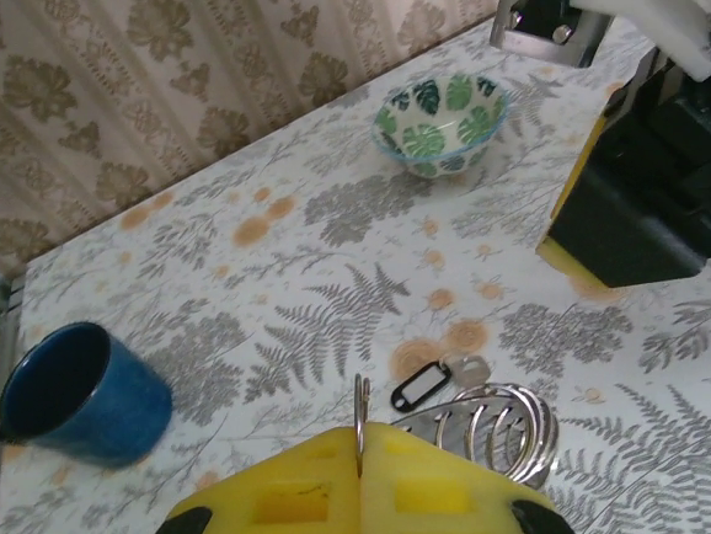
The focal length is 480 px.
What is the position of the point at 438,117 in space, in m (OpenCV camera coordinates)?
(0.084, -0.151, 0.485)

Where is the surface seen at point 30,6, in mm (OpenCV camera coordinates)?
(-306, -245, 448)

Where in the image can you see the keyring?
[359,402]

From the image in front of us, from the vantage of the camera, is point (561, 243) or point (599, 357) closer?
point (561, 243)

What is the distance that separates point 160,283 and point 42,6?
0.284 metres

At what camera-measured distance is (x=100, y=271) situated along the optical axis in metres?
0.537

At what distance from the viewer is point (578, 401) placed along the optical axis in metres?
0.301

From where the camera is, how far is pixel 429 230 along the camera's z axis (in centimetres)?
42.7

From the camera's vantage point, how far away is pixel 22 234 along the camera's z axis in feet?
1.920

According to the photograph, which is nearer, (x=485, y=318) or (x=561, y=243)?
(x=561, y=243)

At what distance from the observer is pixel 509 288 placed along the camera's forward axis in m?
0.366

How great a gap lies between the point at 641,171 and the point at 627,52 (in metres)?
0.414

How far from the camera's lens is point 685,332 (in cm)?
30.7

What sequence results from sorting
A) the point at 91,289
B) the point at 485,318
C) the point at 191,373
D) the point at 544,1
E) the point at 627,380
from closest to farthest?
the point at 544,1 < the point at 627,380 < the point at 485,318 < the point at 191,373 < the point at 91,289

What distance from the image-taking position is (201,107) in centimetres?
56.9

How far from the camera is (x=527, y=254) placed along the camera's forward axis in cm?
38.0

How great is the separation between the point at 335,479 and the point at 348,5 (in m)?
0.592

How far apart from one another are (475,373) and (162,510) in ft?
0.800
